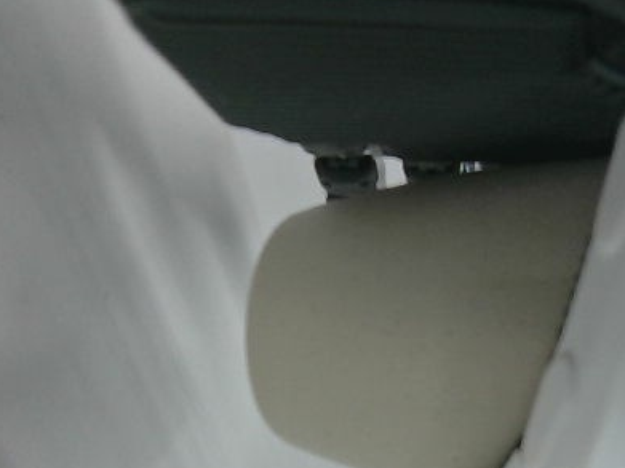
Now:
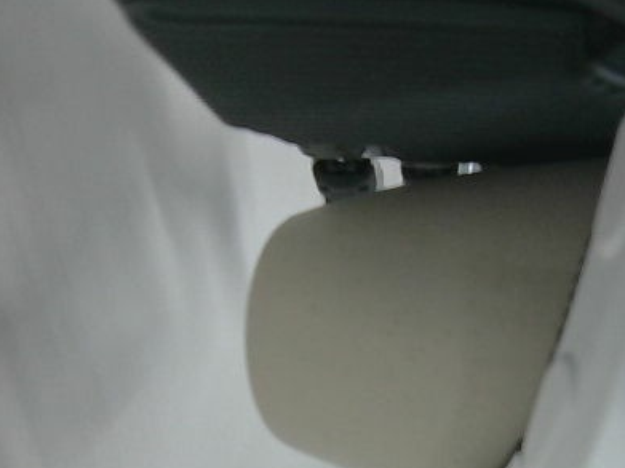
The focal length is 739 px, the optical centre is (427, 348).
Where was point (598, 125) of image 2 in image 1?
on the gripper
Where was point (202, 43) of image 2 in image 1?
on the gripper
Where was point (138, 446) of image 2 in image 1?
out of view
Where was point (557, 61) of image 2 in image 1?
on the gripper
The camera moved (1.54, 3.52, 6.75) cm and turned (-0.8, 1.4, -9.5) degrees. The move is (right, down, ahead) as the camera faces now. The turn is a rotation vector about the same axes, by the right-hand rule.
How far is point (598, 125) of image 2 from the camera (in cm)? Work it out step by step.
Match in image 1: it moves with the camera, so can't triangulate
Depth by eye ≈ 9.9 cm
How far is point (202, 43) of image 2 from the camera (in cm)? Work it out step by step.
Match in image 1: it moves with the camera, so can't triangulate
Depth by eye ≈ 8.8 cm
